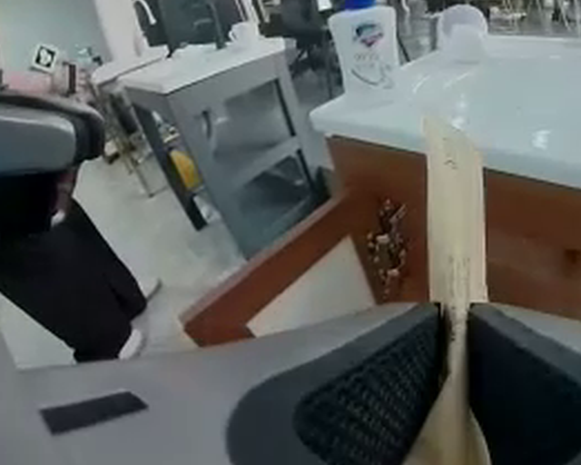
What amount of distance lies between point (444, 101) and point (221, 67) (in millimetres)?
805

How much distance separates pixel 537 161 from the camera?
208 millimetres

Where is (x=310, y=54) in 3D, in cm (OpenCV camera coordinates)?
(6.0, -113.8, 208.3)

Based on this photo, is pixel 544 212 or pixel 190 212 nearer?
pixel 544 212

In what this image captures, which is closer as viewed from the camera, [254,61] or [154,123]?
[254,61]

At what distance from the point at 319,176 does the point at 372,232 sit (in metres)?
0.88

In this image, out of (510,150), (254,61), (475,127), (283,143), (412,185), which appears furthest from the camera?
(283,143)

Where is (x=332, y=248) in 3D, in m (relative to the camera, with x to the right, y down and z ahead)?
(0.052, 0.020, 0.443)

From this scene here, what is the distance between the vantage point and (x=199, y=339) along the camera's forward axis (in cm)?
37.9

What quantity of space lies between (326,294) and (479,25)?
490mm

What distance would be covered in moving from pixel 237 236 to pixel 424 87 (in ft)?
2.96

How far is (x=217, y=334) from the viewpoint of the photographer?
1.283 feet

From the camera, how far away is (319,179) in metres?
1.34

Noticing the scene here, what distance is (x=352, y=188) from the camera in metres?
0.44

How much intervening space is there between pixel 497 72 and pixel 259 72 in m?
0.82

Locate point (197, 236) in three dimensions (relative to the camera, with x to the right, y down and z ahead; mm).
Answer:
(-463, 29, 1847)

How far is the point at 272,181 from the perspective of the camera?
1.44 metres

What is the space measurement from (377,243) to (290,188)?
0.91 metres

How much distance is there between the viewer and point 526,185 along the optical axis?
0.23 m

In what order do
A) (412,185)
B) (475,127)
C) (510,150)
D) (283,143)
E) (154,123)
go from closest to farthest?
(510,150), (475,127), (412,185), (283,143), (154,123)

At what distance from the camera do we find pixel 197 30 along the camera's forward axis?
7.968 ft

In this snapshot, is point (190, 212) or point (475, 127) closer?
point (475, 127)

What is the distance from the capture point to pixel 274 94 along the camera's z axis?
3.736 feet
